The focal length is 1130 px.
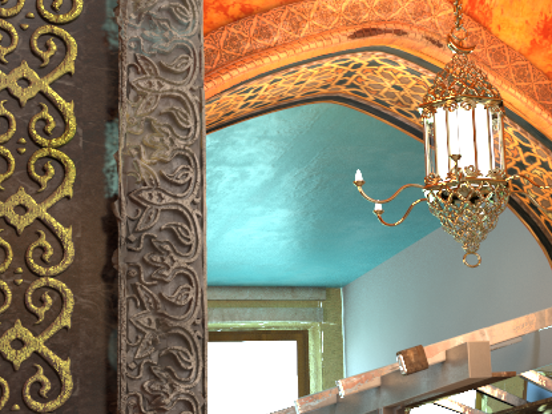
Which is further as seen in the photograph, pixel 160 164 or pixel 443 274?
pixel 443 274

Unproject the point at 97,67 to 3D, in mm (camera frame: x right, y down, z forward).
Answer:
(-453, -375, 3430)

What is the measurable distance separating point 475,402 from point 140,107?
835 cm

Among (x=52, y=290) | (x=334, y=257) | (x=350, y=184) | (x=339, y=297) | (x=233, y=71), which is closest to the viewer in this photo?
(x=52, y=290)

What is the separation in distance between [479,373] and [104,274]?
5034mm

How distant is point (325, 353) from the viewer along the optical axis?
14.9 metres

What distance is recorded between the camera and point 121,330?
315 cm

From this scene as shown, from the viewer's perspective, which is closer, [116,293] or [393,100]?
[116,293]

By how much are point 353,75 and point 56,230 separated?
487 centimetres

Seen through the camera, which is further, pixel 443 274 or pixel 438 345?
pixel 443 274

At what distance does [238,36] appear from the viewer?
23.2 ft

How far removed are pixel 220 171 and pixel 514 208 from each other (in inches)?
107

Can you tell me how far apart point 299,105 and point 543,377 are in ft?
11.0

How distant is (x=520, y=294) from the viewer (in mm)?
10399

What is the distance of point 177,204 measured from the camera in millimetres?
3272

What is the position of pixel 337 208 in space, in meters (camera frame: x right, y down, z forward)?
(0.58, 0.01, 11.45)

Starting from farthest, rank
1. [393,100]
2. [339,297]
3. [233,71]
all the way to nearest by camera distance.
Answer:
1. [339,297]
2. [393,100]
3. [233,71]

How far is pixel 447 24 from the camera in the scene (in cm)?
738

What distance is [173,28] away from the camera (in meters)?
3.41

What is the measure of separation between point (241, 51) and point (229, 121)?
3.50 ft

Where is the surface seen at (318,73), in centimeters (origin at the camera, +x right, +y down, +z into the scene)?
(27, -86, 772)

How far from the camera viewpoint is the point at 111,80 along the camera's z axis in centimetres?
343

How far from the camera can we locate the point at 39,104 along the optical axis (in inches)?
132
